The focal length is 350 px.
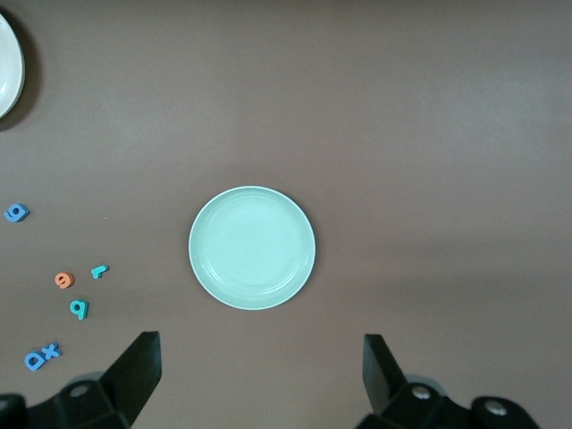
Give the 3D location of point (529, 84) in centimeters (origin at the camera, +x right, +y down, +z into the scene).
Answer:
(36.8, -20.0, 52.2)

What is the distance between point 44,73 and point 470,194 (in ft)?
2.291

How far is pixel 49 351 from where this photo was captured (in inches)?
23.28

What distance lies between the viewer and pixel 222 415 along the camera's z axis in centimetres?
60.6

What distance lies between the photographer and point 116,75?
535 millimetres

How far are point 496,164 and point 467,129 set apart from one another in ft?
0.236

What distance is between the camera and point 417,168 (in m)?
0.542

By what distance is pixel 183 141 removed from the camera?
546mm

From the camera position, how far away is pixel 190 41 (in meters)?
0.526

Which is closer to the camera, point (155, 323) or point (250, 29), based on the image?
point (250, 29)

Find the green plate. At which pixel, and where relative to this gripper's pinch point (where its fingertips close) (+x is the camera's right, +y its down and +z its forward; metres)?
(252, 248), offset (-0.047, -0.008, 0.396)

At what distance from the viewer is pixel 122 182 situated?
0.557 meters

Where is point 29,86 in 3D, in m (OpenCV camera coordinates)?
(-0.409, -0.205, 0.541)

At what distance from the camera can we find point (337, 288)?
57.0 centimetres

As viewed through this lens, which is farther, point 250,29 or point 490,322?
point 490,322

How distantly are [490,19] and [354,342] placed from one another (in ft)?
1.794

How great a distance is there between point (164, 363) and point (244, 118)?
0.437 meters

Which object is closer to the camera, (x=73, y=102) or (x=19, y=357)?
(x=73, y=102)
